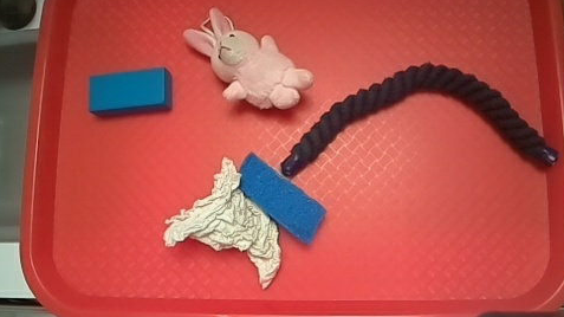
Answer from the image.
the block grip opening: 32 mm
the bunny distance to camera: 277 mm
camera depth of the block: 299 mm
